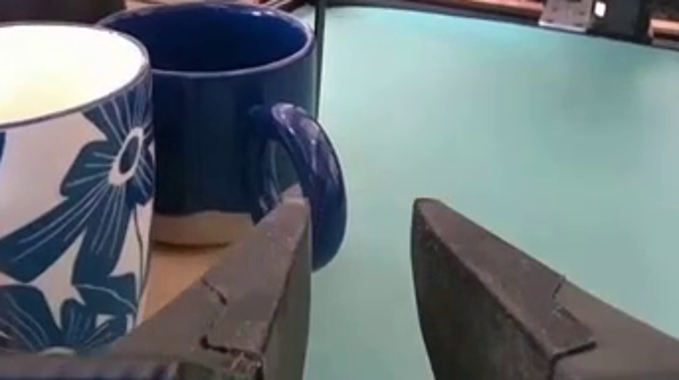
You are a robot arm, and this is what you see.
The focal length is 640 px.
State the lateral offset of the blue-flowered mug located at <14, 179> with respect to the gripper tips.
3.4in left
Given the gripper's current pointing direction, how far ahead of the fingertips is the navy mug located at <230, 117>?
~5.9in
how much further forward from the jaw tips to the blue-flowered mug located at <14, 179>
~2.1in
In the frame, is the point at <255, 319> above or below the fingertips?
Below
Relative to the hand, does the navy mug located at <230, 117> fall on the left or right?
Left
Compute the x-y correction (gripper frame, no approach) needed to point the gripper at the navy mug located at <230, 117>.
1.6in left and 1.4in down
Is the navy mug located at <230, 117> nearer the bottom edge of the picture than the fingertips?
No
